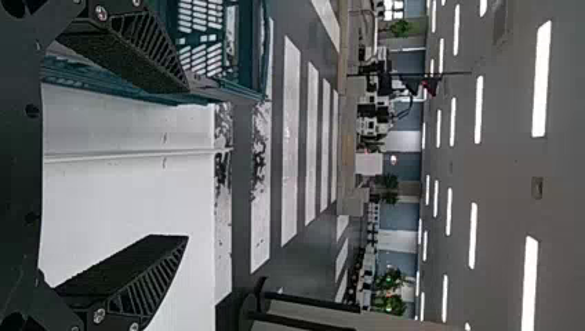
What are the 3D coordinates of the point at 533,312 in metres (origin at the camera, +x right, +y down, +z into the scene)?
(2.675, 1.653, 3.299)

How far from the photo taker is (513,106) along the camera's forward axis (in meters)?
4.08

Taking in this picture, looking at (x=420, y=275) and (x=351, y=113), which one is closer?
(x=351, y=113)

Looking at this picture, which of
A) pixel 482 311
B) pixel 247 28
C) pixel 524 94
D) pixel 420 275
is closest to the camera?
pixel 247 28

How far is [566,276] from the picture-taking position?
2766 mm

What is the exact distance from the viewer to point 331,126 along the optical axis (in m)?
5.71

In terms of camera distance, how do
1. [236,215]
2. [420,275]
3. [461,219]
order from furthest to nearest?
[420,275], [461,219], [236,215]

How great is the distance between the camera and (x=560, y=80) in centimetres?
297.4

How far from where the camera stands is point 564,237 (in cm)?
280.6

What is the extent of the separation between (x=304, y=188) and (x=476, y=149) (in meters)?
3.82

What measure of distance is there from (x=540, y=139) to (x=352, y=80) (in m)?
3.77

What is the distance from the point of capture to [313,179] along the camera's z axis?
14.792 feet

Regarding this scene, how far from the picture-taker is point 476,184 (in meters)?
5.62

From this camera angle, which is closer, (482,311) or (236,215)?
(236,215)

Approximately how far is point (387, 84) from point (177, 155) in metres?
9.75

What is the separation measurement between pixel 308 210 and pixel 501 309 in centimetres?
310.8

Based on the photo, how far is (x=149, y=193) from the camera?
43.5 centimetres

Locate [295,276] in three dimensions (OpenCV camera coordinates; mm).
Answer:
(42, 1429, 3791)

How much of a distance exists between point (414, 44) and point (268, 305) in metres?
13.85

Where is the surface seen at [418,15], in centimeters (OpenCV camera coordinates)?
(547.9, -645.6, 1290.4)

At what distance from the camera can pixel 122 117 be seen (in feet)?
1.31

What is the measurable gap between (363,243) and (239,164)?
485.12 inches

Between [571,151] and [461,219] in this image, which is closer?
[571,151]
